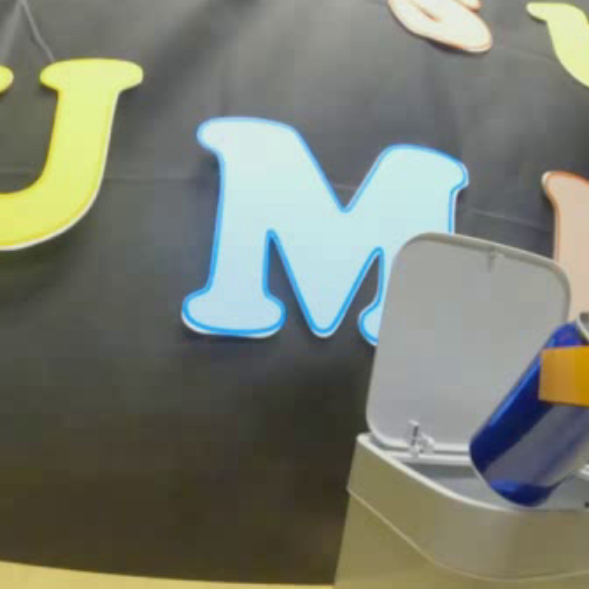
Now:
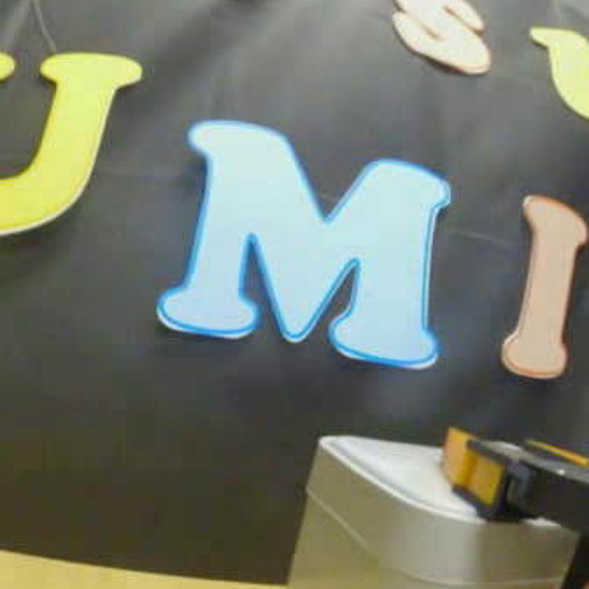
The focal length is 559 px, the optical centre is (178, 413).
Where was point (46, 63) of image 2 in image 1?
[45, 73]
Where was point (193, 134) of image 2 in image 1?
[201, 133]
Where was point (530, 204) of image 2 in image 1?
[548, 180]
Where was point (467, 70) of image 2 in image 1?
[470, 50]
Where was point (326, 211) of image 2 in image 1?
[344, 201]
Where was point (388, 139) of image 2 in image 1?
[398, 124]
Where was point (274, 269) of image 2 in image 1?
[297, 263]
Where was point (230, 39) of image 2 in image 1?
[228, 35]
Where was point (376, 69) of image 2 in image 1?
[377, 54]
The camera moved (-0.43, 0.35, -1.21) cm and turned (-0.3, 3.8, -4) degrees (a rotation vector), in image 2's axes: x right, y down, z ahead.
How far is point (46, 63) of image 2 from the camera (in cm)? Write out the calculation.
Same point in image 1: (45, 73)
Lens distortion: too large to triangulate
Estimated depth: about 64.3 cm
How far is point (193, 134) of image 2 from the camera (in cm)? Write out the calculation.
Same point in image 1: (201, 133)
Lens distortion: too large to triangulate
Estimated depth: about 68.3 cm
